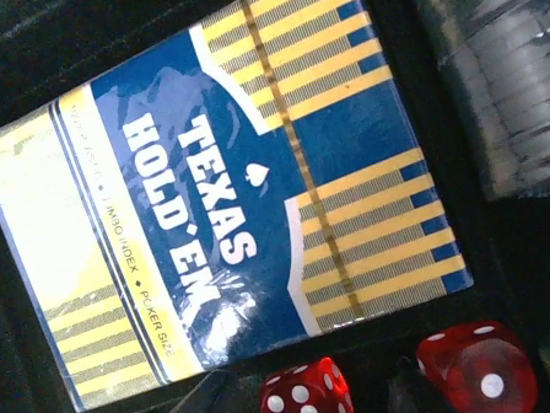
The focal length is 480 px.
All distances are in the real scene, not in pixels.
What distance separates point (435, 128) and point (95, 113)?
0.067 m

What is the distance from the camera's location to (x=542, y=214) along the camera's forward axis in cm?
8.8

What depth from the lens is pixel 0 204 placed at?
0.110 m

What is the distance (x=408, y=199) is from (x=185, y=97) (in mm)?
46

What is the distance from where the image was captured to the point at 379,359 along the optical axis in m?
0.099

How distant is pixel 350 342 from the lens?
0.097 meters

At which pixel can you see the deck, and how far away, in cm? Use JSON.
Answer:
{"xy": [224, 175], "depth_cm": 9.3}

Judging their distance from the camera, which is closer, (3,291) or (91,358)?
(91,358)

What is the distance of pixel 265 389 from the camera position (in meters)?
0.102

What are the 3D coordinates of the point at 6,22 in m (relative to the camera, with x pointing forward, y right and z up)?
(0.098, -0.052, 0.036)

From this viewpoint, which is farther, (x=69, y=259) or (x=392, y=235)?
(x=69, y=259)

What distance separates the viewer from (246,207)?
0.092 meters

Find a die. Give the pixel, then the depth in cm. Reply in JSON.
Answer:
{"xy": [303, 406], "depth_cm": 9.7}

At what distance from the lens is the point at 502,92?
7.2 cm

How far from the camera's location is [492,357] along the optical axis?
77mm

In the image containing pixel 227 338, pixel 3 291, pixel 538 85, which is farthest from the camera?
pixel 3 291

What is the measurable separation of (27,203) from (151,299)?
0.035 m

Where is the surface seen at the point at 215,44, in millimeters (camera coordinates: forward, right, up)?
(92, -11, 30)
